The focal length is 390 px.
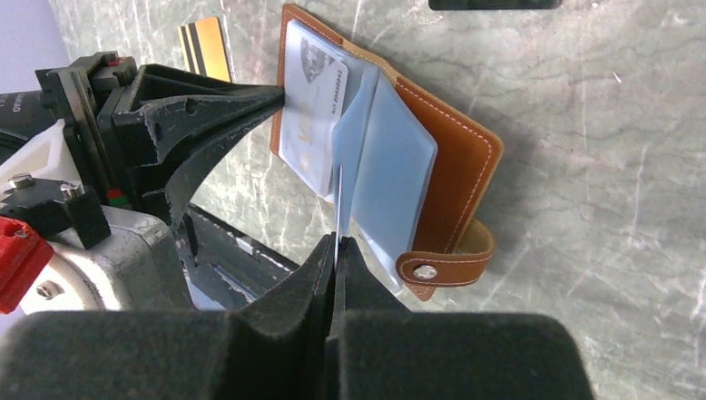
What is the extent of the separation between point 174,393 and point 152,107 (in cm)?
15.3

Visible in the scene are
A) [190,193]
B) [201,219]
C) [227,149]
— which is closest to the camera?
[190,193]

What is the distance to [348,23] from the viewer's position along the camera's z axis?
20.2cm

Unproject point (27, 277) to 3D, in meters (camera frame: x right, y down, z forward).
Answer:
(-0.080, 0.019, 0.096)

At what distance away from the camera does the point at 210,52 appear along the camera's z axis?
0.306 m

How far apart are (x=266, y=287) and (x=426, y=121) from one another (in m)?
0.268

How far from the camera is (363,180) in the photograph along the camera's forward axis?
0.652ft

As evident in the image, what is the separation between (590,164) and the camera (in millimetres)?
146

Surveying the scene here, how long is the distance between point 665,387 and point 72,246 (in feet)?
0.701

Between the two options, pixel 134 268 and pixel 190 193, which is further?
pixel 190 193

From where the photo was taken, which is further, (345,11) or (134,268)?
(345,11)

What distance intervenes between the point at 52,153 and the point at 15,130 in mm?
47

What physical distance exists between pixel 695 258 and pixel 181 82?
242mm

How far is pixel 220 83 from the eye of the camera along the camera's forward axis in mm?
235

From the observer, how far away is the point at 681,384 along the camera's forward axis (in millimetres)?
150

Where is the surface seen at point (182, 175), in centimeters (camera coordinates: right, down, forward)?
(-7.9, -1.1, 18.2)

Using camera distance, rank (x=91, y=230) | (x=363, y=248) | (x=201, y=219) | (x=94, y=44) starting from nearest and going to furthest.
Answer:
(x=91, y=230) < (x=363, y=248) < (x=201, y=219) < (x=94, y=44)

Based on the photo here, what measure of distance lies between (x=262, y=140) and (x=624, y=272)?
24.1 centimetres

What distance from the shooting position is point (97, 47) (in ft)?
1.640

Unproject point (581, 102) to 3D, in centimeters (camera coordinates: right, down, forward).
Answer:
(8.3, -3.5, 14.1)

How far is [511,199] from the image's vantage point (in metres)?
0.173

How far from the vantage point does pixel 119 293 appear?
4.30 inches

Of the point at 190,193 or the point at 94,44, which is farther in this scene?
the point at 94,44
